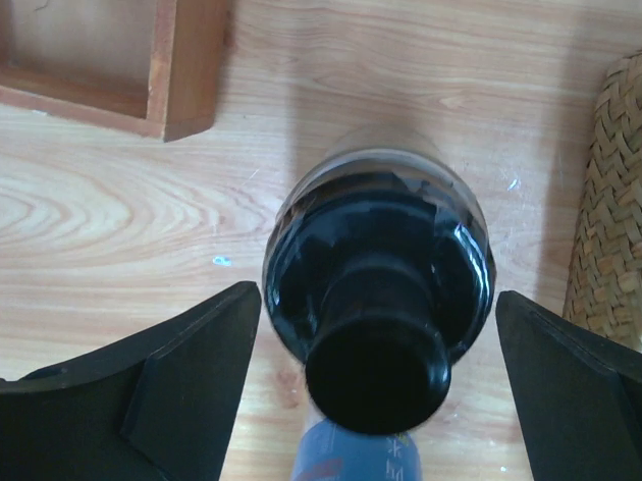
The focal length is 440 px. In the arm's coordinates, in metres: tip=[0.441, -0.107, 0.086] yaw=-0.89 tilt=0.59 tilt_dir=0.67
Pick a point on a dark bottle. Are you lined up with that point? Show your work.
Dark bottle: pixel (378, 267)
Where the gripper would land: (375, 295)
Gap right in the image ≈ 0.001 m
Gap up in the image ≈ 0.028 m
Image right, in the arm's axes = (cos(yaw), sin(yaw)) = (cos(-0.89), sin(-0.89)) = (0.629, -0.777)
Image up, in the arm's axes = (-sin(yaw), cos(yaw)) = (0.777, 0.629)
Move = gap right × image right + gap up × image up = 0.001 × (0.629, -0.777) + 0.028 × (0.777, 0.629) = (0.022, 0.017) m
Goal = tip + move = (0.441, -0.107) + (0.022, 0.017) = (0.463, -0.090) m
Length of the move = √(0.022² + 0.017²) = 0.028 m
Lined up (within 0.02 m)? 0.028 ≥ 0.02, so no
